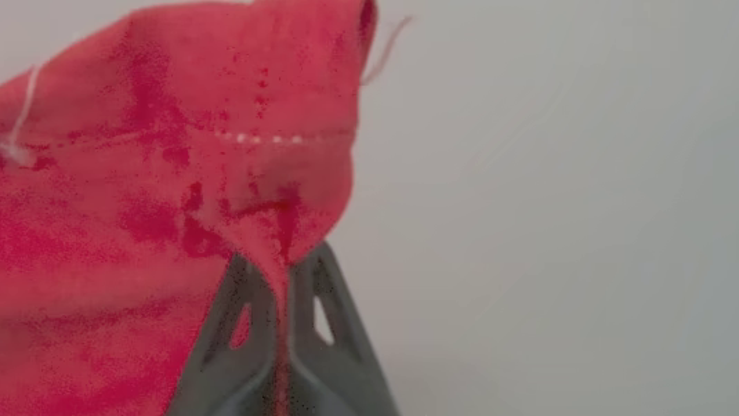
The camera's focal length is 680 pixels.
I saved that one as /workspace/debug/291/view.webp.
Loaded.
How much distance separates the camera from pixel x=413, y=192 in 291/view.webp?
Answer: About 15.1 inches.
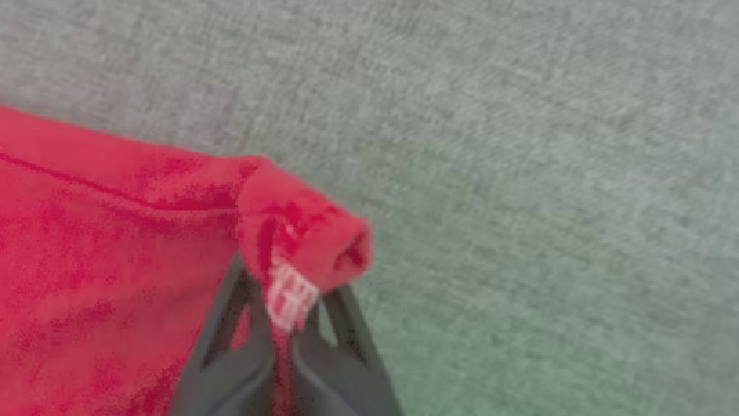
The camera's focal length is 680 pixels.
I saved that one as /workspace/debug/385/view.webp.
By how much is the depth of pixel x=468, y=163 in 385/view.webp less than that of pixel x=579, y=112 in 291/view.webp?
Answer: 9.8 inches.
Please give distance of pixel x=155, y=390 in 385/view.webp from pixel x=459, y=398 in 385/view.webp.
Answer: About 1.9 inches.
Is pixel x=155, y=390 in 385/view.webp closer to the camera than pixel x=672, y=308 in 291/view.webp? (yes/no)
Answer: Yes.
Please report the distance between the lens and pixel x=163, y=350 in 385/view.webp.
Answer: About 4.0 inches.
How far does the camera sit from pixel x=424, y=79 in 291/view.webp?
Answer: About 14.0 inches.
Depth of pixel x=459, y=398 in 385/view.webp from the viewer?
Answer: About 4.6 inches.
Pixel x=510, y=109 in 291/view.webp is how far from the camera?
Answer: About 14.3 inches.
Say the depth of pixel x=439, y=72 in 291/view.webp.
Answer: About 13.9 inches.
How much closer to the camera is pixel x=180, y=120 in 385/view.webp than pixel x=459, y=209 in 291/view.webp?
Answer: 10.9 inches.
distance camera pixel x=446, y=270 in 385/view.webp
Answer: About 4.6 inches.
